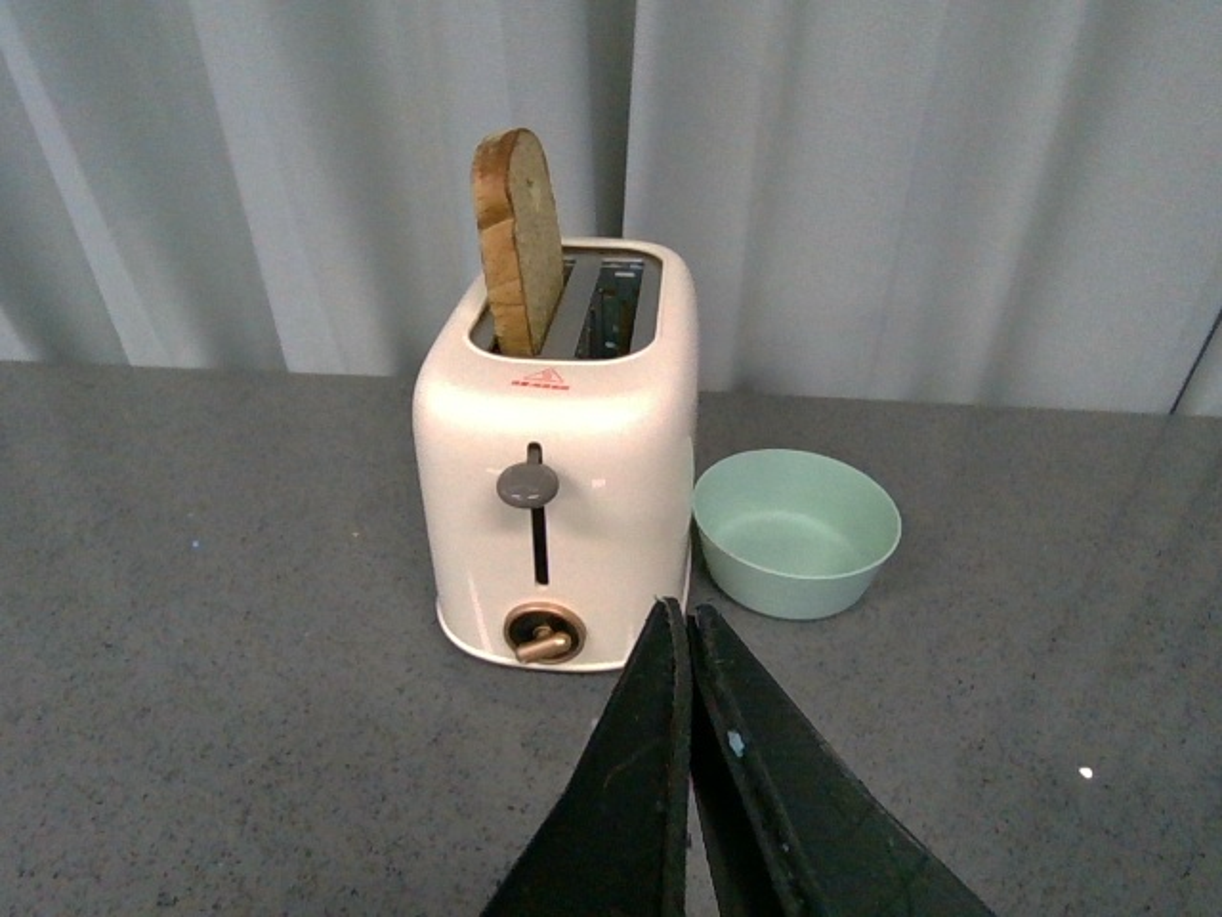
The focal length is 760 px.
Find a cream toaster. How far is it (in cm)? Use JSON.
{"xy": [554, 457], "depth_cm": 30.3}
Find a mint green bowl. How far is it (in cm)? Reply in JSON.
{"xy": [799, 530], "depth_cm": 49.7}
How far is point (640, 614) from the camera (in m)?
0.36
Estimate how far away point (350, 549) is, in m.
0.48
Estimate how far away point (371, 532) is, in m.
0.50
